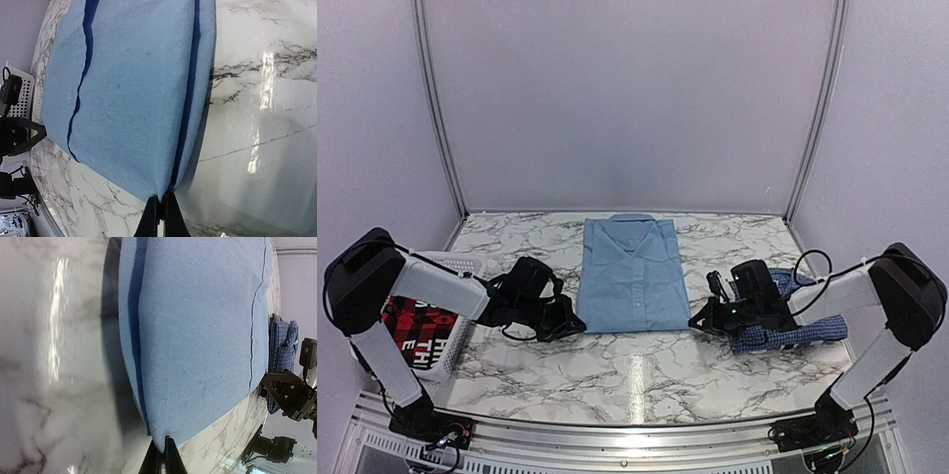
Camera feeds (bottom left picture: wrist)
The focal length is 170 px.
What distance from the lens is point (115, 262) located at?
75mm

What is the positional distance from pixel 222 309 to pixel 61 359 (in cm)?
13.2

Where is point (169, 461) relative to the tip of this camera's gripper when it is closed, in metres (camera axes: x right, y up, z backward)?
(0.003, 0.006, 0.027)

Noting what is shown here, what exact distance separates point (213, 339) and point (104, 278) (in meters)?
0.097

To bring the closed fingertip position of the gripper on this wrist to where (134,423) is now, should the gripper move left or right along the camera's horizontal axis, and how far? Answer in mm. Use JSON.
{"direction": "left", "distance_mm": 18}

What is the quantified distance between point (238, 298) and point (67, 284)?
0.166m

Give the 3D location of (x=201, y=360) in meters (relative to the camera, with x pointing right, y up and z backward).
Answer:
(0.030, -0.001, -0.124)

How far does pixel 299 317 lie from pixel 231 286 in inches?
24.02

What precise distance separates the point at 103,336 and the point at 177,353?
46mm

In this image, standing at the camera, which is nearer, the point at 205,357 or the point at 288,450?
the point at 205,357

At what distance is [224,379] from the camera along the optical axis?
162mm

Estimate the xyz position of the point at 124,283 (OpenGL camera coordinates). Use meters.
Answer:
(-0.017, 0.033, -0.067)

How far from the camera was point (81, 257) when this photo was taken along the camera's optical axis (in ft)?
0.202

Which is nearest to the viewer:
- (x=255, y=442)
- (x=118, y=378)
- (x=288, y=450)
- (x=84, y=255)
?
(x=84, y=255)

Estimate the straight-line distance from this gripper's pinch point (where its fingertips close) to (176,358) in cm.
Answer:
5.5

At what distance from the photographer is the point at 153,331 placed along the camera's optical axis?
84 mm

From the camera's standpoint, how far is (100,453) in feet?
0.275

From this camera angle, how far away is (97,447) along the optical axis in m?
0.082

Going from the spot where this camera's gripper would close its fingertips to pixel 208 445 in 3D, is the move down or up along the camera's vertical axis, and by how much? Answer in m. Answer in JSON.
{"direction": "down", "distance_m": 0.056}

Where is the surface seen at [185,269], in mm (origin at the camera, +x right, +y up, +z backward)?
(15, 58, -96)

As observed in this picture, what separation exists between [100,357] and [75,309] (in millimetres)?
26

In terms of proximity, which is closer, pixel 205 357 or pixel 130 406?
pixel 130 406

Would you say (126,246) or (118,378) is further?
(118,378)

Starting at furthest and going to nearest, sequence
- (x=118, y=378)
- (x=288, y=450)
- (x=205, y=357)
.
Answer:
(x=288, y=450)
(x=205, y=357)
(x=118, y=378)

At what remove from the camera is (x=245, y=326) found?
0.621 ft

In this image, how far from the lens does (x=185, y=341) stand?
0.353ft

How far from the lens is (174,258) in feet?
0.286
